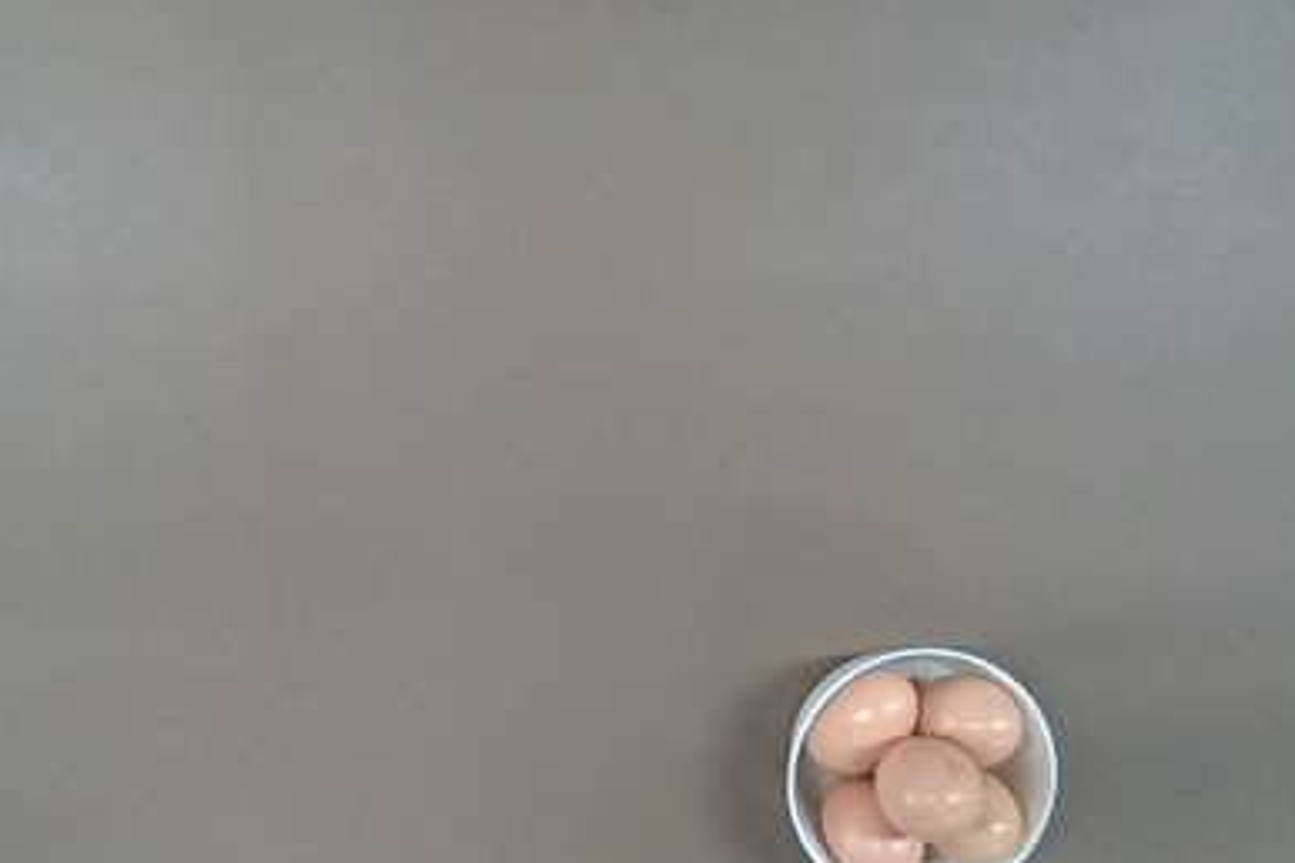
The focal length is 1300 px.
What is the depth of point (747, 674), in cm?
60.9
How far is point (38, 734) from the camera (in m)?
0.614
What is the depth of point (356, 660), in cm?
61.0
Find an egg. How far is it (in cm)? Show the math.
Location: (868, 717)
Endpoints: (817, 760), (909, 682)
Size in the image = sqrt((909 - 817)**2 + (760 - 682)**2) = 121 px
Actual size ~ 5.3 cm
Distance from the camera = focal length * actual size / size in the image = 1300 * 5.3 / 121 = 56.9 cm
